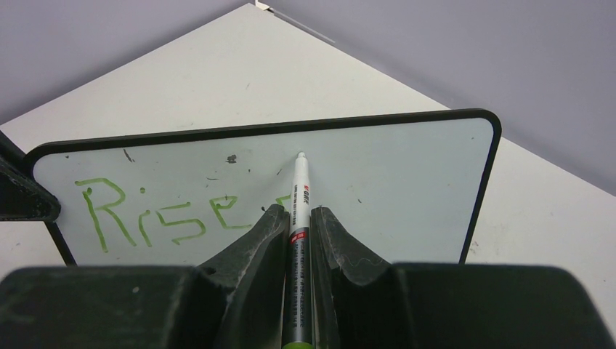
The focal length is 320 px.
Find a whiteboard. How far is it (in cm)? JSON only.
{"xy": [165, 194], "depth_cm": 19.4}
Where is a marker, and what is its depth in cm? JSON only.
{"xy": [298, 285], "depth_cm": 10.3}
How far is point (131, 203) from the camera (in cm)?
19.3
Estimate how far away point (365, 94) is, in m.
0.53
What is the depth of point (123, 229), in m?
0.20
